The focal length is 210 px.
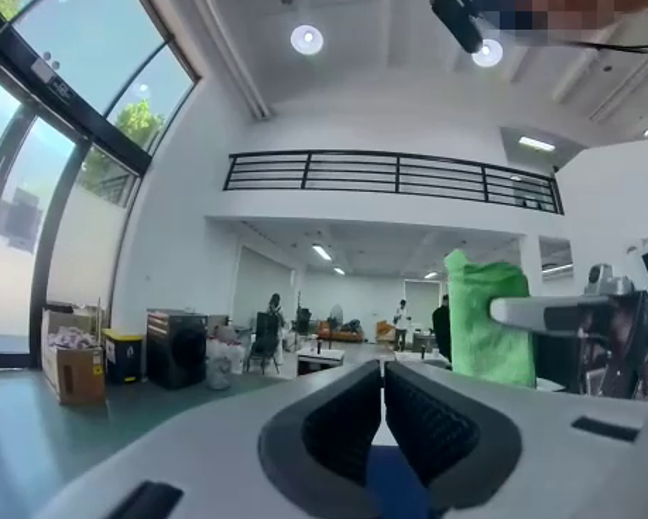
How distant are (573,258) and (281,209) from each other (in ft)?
15.501

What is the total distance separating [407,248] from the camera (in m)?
4.353

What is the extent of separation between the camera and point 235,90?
135.78 inches

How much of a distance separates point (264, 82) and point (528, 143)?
6.635 meters

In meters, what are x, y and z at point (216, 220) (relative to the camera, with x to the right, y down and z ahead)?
(-1.958, -0.686, 3.803)

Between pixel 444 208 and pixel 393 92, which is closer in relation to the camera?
pixel 444 208

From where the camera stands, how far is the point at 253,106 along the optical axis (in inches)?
147.59

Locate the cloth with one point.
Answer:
(486, 326)

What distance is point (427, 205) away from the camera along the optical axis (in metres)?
2.727

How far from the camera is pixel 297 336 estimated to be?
6.268m

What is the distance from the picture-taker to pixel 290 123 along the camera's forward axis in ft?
12.570

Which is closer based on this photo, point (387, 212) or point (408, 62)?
point (387, 212)

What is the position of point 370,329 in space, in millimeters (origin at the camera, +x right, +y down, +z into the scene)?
(1499, 2370, 6821)

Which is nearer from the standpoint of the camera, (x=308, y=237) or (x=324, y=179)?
(x=324, y=179)

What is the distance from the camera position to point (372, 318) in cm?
687.7

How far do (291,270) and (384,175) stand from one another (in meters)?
4.730

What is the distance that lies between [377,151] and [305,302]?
5.563 meters

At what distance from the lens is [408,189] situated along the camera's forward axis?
120.24 inches
